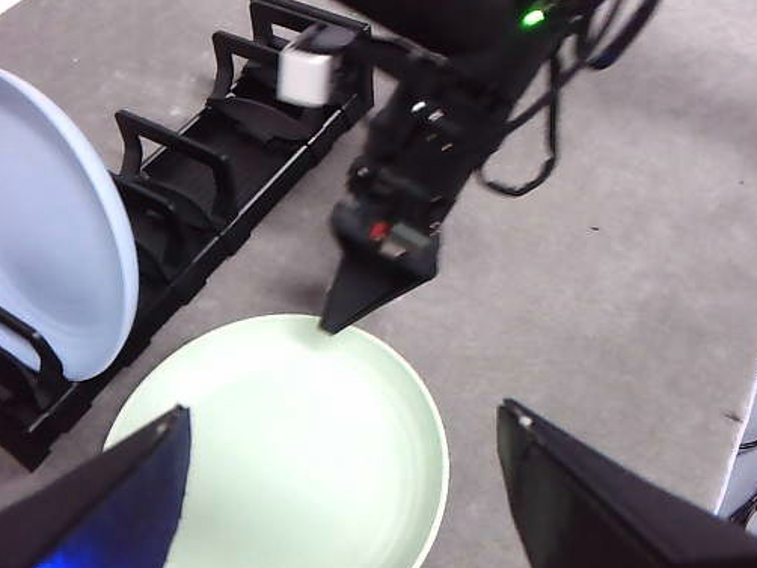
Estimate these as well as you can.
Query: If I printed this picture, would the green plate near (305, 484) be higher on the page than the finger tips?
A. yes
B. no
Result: B
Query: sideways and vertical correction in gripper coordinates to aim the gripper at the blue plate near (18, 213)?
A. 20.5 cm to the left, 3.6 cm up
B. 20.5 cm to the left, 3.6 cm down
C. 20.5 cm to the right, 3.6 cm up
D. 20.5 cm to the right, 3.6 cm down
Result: B
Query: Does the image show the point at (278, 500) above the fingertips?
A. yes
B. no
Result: B
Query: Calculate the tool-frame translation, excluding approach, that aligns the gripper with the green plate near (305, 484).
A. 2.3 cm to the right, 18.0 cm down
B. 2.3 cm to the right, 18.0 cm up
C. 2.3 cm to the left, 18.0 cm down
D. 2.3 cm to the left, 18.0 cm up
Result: C
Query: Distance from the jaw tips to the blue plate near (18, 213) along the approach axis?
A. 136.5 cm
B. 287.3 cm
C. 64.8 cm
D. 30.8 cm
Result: D
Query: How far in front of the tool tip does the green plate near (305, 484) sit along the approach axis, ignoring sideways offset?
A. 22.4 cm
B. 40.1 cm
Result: A
